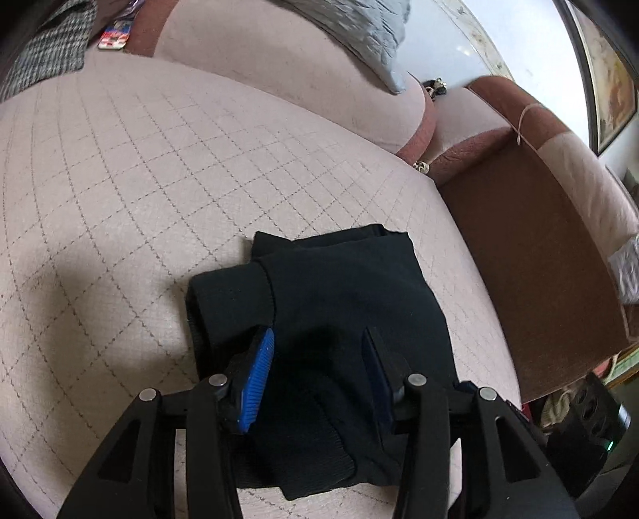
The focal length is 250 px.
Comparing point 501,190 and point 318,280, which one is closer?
point 318,280

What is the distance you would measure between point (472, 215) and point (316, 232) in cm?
61.3

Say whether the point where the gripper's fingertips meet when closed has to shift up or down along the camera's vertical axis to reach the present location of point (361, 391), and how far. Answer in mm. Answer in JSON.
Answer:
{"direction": "down", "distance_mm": 40}

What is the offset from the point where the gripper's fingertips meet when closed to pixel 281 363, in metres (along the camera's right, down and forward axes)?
(-0.021, 0.021, 0.004)

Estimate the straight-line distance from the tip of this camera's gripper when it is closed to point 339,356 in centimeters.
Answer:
2.7

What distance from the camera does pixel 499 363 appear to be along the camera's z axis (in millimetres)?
353

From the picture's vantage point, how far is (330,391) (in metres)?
0.129

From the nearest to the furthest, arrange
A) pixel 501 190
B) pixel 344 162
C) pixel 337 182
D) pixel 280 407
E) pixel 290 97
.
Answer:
1. pixel 280 407
2. pixel 337 182
3. pixel 344 162
4. pixel 290 97
5. pixel 501 190

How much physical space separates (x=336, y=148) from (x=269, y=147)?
143 millimetres

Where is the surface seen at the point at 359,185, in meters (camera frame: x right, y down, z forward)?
(0.060, -0.119, 0.336)

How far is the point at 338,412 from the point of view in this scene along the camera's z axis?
12.3 cm

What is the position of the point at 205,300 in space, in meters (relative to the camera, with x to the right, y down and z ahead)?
(-0.061, 0.017, 0.122)

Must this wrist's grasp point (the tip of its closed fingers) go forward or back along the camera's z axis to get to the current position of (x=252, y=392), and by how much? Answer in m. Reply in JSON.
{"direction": "back", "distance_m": 0.054}

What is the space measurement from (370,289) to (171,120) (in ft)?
0.853

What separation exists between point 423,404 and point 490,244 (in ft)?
2.236

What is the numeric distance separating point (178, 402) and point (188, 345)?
6.3 centimetres

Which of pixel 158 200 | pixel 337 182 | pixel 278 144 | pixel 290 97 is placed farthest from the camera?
pixel 290 97

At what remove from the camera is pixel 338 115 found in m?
0.461

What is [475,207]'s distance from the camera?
24.14 inches

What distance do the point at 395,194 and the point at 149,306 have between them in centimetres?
39.8

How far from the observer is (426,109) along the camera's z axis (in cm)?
51.2

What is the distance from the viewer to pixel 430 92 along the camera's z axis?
61.0 cm

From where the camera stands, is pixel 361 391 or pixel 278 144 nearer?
pixel 361 391

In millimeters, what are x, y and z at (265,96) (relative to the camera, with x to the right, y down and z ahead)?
(-90, -300, 345)

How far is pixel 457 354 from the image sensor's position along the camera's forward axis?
0.898 feet

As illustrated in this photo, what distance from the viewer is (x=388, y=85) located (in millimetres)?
410

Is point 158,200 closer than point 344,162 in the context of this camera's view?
Yes
